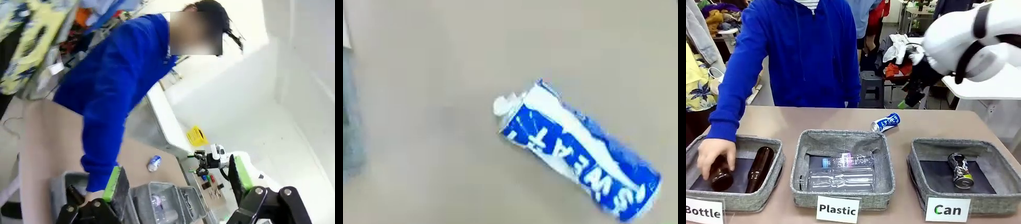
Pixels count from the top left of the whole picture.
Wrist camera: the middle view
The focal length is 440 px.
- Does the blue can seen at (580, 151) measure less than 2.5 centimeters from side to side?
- no
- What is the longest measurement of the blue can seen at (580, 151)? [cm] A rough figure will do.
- 14 centimeters
